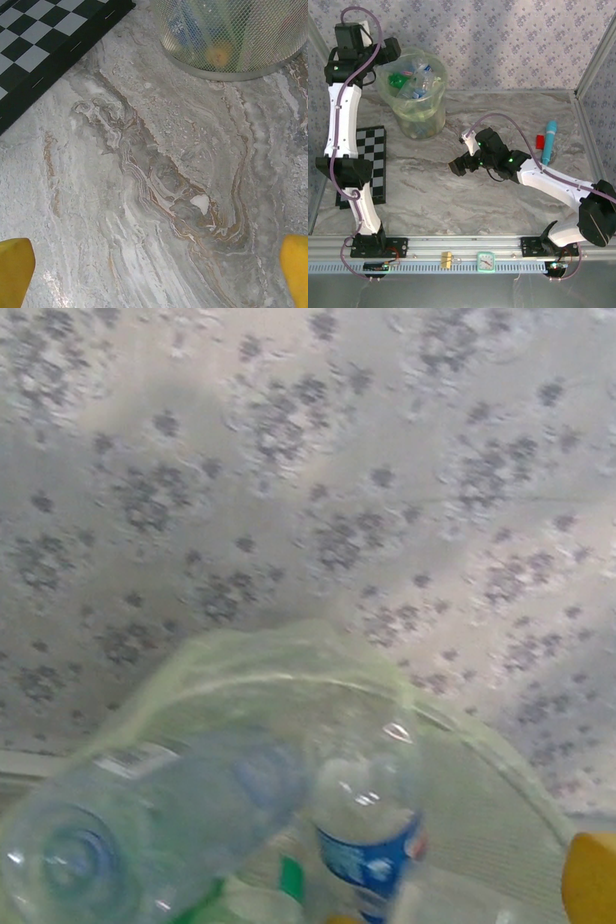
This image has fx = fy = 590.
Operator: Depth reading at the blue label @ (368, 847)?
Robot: 28.3 cm
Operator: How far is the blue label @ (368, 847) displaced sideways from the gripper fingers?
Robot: 5.1 cm right
